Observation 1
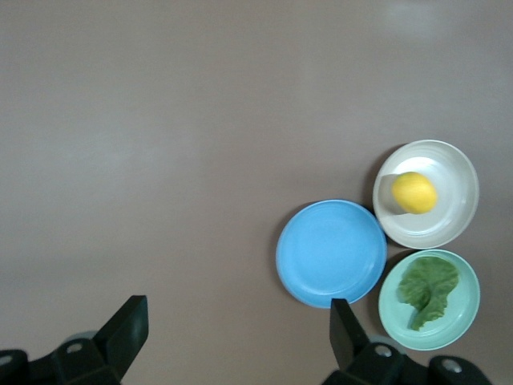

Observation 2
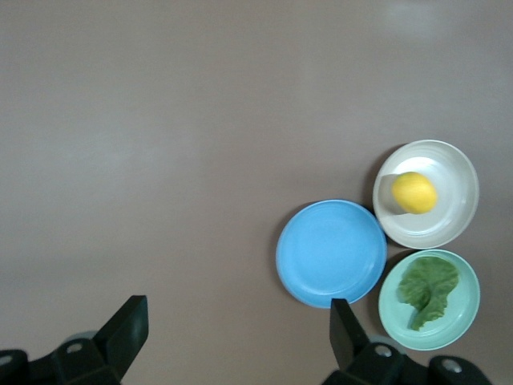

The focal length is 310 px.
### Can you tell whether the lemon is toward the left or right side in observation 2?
right

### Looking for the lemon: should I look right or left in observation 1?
right

